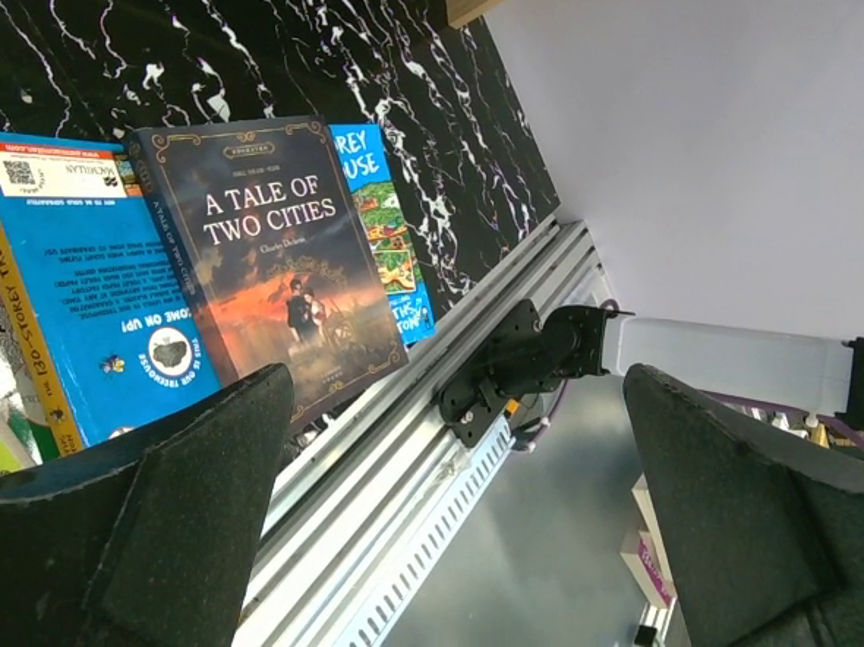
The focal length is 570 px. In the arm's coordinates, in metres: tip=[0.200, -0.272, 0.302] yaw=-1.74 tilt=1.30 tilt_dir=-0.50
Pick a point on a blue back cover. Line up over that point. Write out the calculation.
Blue back cover: at (109, 303)
Spot straight below the gripper: (124, 414)
Offset right in the image ≈ -0.014 m
Offset up in the image ≈ 0.058 m
Image right, in the arm's axes = (cos(yaw), sin(yaw)) = (cos(-1.74), sin(-1.74)) = (-0.168, -0.986)
Image up, in the arm's axes = (-sin(yaw), cos(yaw)) = (0.986, -0.168)
Move = offset right * image right + offset up * image up = -0.014 * (-0.168, -0.986) + 0.058 * (0.986, -0.168) = (0.060, 0.004) m
New position = tip + move = (0.200, -0.272) + (0.060, 0.004) = (0.260, -0.268) m
Distance to move = sqrt(0.060^2 + 0.004^2) = 0.060 m
Lined up before moving (within 0.02 m)? 0.060 >= 0.02, so no
